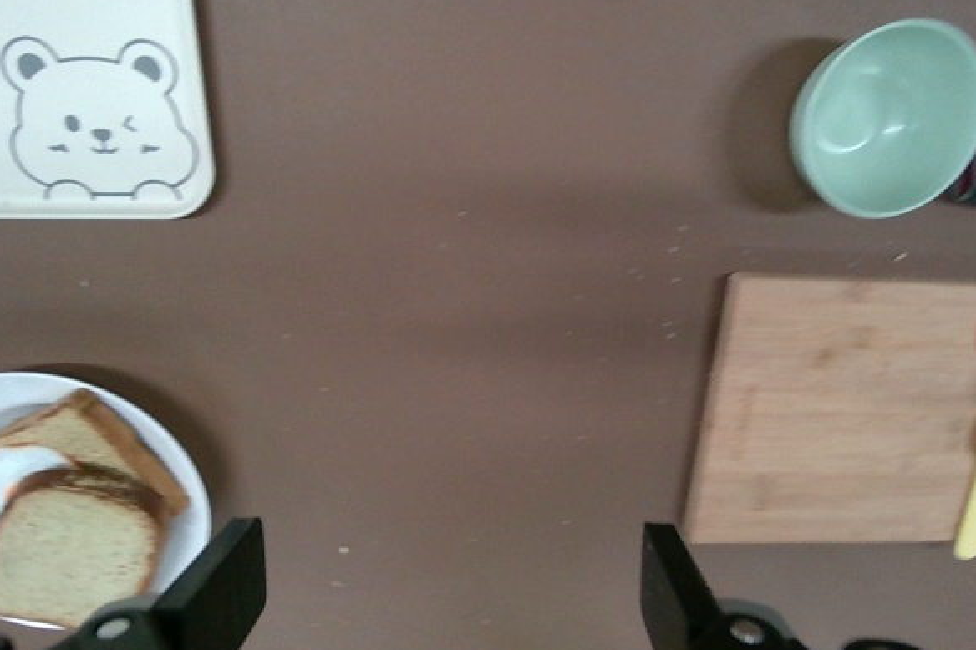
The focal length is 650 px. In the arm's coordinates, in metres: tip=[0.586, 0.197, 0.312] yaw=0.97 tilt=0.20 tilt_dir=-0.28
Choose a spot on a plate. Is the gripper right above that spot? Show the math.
Plate: at (172, 468)
Where the gripper would land: (453, 254)
Gap right in the image ≈ -0.211 m
Gap up in the image ≈ -0.150 m
Image right, in the arm's axes = (cos(yaw), sin(yaw)) = (cos(0.97), sin(0.97)) = (0.565, 0.825)
Image up, in the arm's axes = (-sin(yaw), cos(yaw)) = (-0.825, 0.565)
Move = gap right × image right + gap up × image up = -0.211 × (0.565, 0.825) + (-0.150) × (-0.825, 0.565) = (0.005, -0.259) m
Goal = tip + move = (0.586, 0.197) + (0.005, -0.259) = (0.591, -0.062) m
Distance to move = √(0.005² + (-0.259)²) = 0.259 m
Lined up (within 0.02 m)? 0.259 ≥ 0.02, so no
